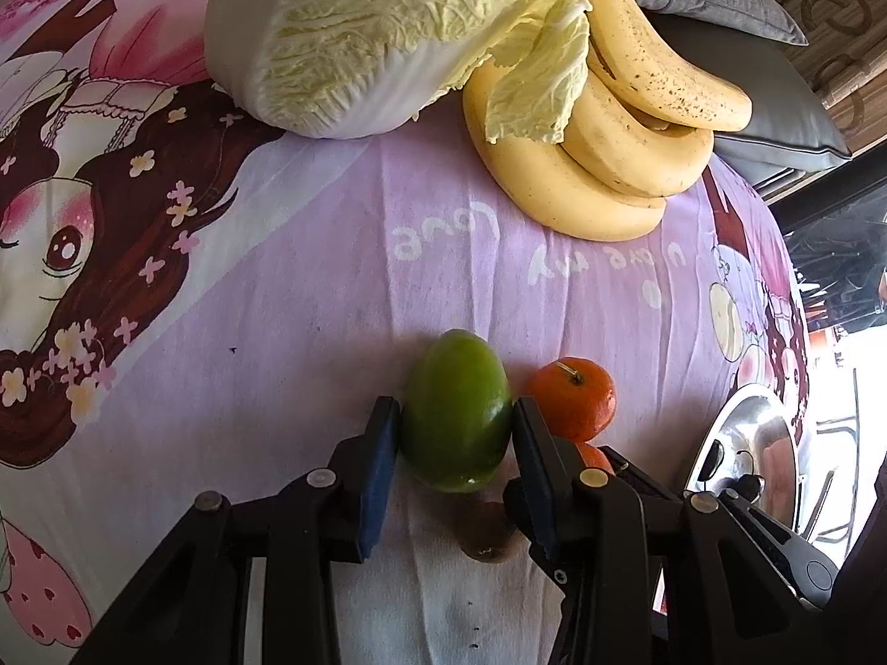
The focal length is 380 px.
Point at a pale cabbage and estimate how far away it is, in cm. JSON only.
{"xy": [356, 4], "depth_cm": 7.0}
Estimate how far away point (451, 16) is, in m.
0.08
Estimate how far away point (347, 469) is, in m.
0.08
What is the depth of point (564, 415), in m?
0.14
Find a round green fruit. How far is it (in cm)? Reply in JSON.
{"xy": [455, 428], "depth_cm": 10.8}
